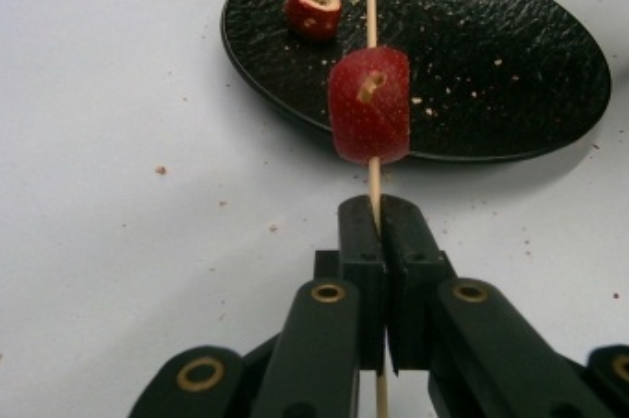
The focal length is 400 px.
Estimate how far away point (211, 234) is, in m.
0.153
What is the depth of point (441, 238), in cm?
16.2
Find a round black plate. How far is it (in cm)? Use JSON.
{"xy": [511, 76], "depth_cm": 21.8}
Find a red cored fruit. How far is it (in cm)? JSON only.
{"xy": [369, 74], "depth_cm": 8.5}
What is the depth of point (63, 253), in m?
0.143
